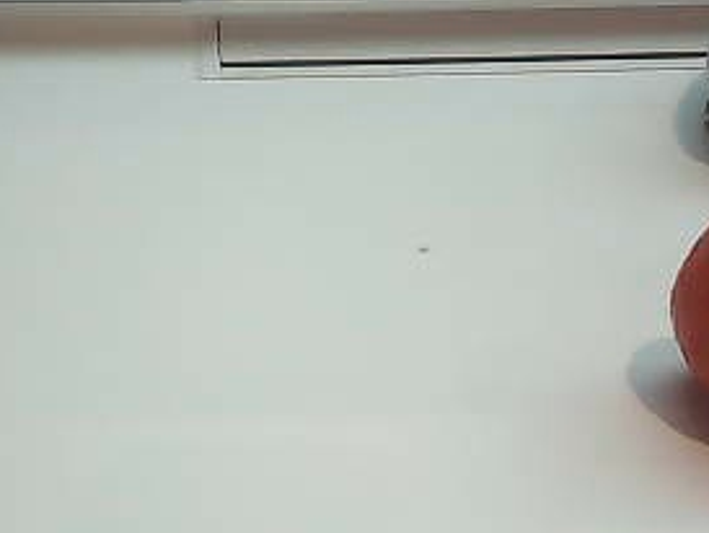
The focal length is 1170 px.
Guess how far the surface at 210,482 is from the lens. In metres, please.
0.36
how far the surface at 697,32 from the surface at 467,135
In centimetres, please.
23
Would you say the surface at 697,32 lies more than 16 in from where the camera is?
Yes
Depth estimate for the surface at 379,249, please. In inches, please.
19
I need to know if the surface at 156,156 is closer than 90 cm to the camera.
Yes
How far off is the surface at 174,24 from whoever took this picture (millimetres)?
747
